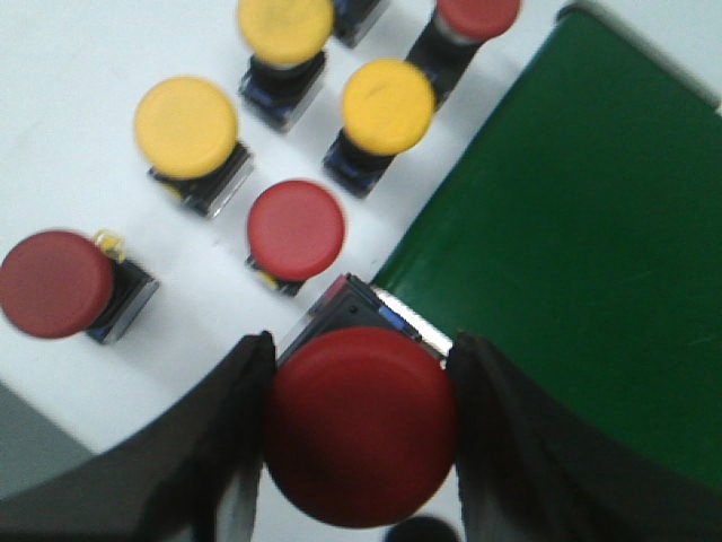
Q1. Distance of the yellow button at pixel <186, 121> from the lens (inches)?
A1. 8.3 inches

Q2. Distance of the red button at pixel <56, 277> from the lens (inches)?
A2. 7.8 inches

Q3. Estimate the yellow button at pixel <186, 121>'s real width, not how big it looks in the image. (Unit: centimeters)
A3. 3.8 centimeters

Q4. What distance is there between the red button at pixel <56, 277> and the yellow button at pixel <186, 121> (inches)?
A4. 2.9 inches

